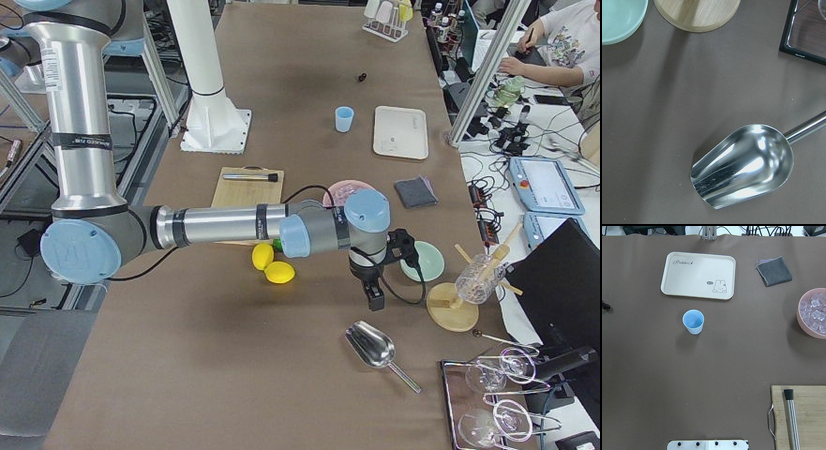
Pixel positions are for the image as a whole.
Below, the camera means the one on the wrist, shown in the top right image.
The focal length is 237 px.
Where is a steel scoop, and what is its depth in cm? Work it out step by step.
Location: (748, 166)
Endpoints: (761, 124), (782, 185)
Size in the image = sqrt((782 - 761)^2 + (185 - 124)^2) = 65 px
Actual size ≈ 9.4 cm
Distance from the camera = focal length * actual size / size in the image = 237 * 9.4 / 65 = 34.3 cm
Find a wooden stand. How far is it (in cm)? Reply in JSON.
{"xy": [696, 1], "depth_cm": 39.1}
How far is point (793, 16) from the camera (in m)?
0.406
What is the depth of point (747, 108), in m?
0.380
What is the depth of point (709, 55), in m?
0.387
